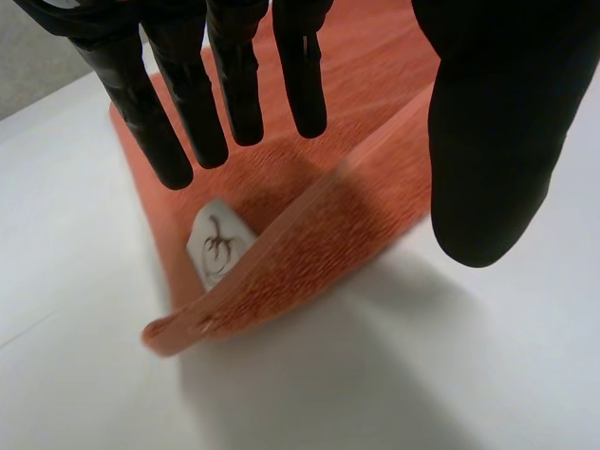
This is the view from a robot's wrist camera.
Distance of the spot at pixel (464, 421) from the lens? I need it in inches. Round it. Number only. 5
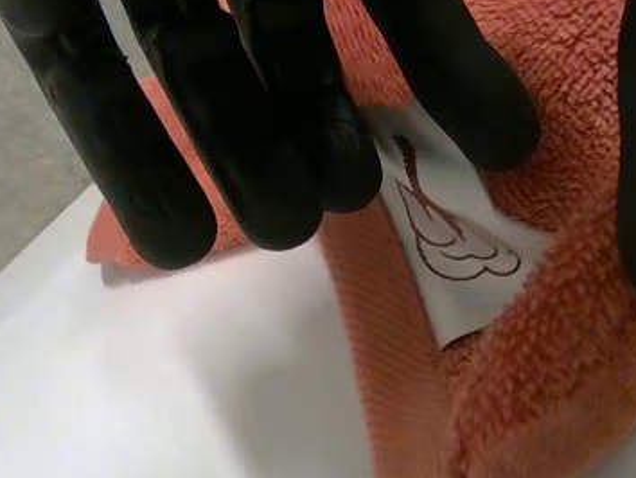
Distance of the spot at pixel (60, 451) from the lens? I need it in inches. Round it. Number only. 9
